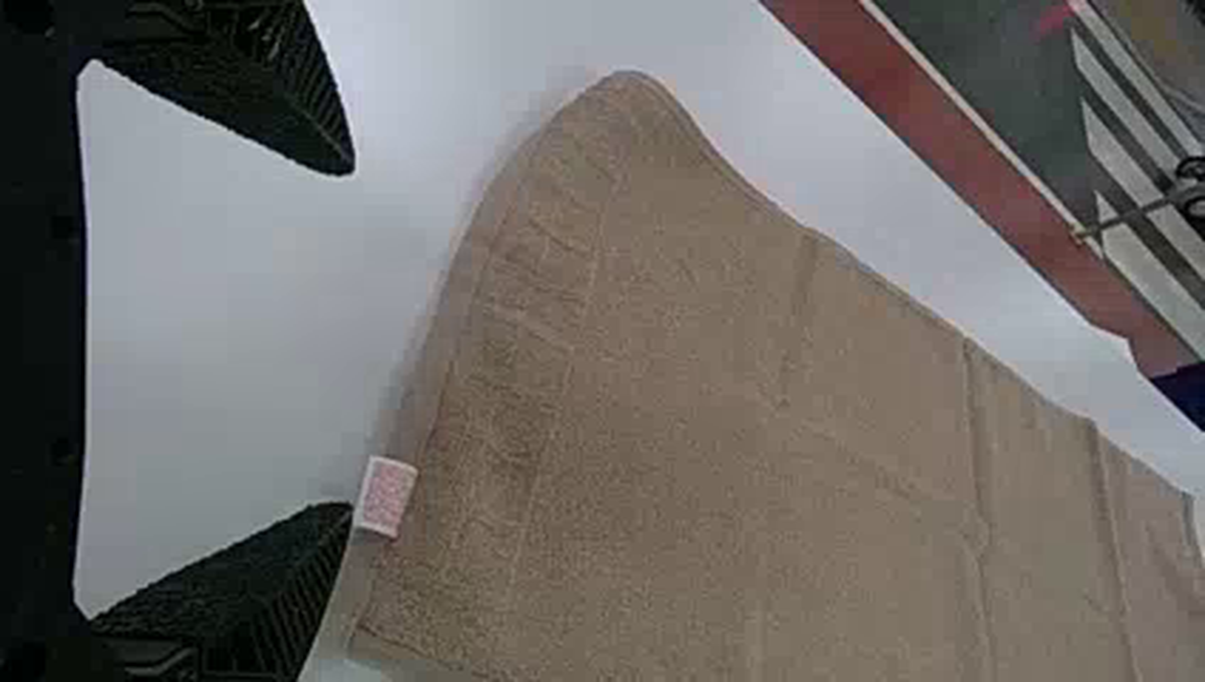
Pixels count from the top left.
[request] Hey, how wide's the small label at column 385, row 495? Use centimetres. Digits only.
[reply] 1.8
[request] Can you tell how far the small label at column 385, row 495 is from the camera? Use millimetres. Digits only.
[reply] 239
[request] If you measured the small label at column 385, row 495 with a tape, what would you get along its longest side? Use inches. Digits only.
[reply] 1.0
